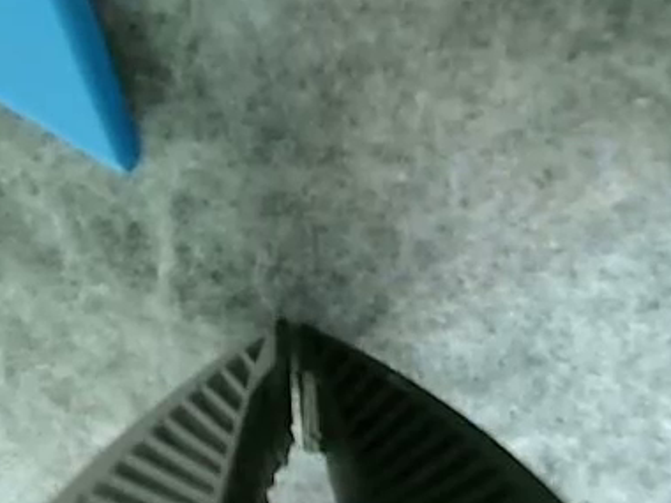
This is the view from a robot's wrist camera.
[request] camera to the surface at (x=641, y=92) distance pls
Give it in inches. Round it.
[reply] Somewhere near 4 inches.
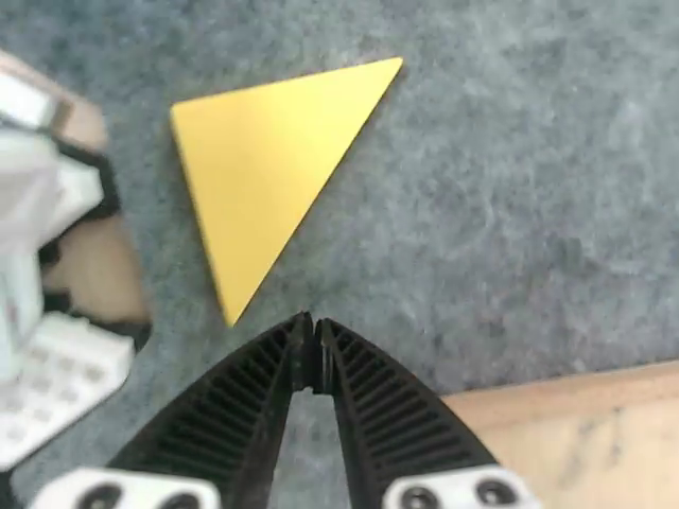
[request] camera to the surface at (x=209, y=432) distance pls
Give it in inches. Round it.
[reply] Somewhere near 3 inches.
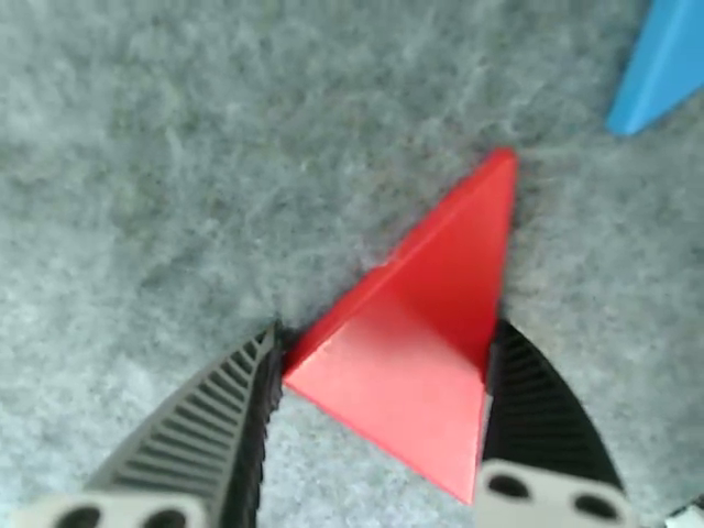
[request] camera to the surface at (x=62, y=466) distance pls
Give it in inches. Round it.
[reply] Somewhere near 5 inches.
